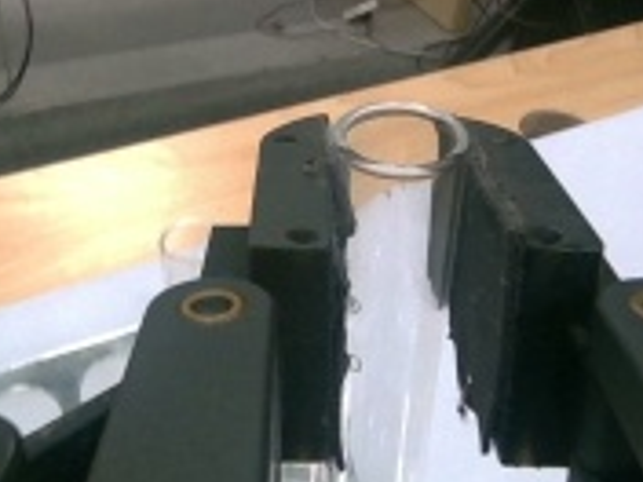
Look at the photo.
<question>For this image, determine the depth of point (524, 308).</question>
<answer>0.081 meters</answer>
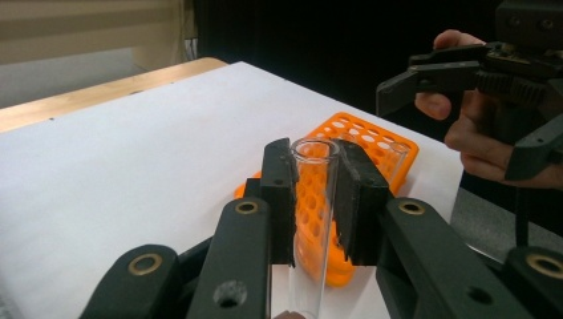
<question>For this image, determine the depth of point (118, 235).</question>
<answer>0.266 meters</answer>
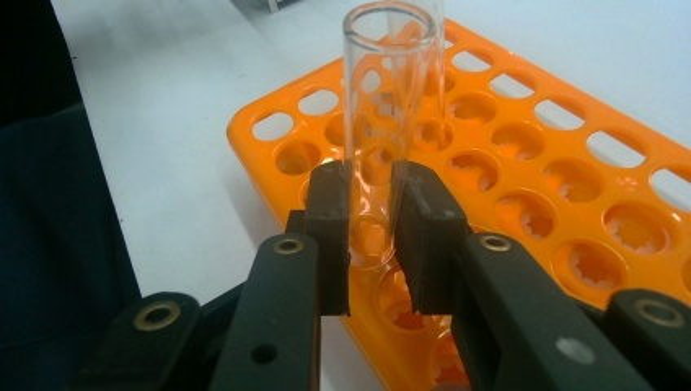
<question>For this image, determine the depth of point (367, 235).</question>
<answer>0.089 meters</answer>
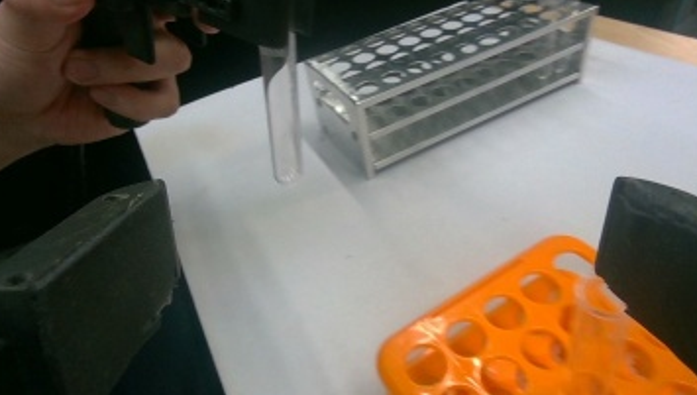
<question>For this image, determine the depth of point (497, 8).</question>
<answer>0.396 meters</answer>
